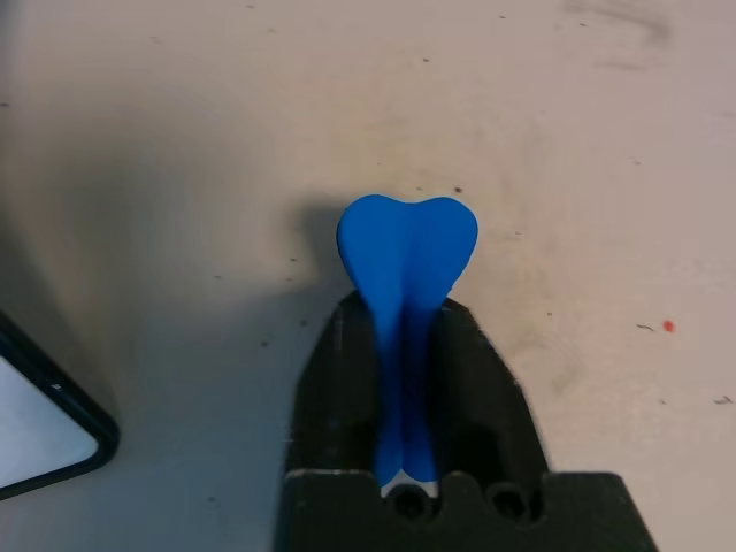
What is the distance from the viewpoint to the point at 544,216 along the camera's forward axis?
118mm

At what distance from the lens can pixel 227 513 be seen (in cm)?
11.7

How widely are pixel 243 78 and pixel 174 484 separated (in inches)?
4.33

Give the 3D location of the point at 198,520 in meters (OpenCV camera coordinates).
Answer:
(-0.043, 0.065, 0.118)

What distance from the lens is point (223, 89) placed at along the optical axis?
12.1 cm

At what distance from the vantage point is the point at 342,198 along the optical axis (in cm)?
12.0

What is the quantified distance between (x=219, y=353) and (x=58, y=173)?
0.216 feet

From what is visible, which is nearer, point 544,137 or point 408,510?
point 408,510

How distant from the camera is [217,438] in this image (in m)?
0.118

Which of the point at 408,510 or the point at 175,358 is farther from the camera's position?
the point at 175,358

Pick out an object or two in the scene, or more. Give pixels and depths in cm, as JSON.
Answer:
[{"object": "blue eraser", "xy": [407, 246], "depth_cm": 10.4}]

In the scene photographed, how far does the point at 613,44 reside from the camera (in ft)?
0.391

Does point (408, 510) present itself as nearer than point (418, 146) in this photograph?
Yes

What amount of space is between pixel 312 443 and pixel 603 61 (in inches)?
4.73

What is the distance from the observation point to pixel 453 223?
0.344 ft

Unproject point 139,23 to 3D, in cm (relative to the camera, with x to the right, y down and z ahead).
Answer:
(-6.1, -6.9, 12.3)

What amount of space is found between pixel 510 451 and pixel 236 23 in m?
0.123

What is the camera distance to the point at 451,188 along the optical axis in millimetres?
119
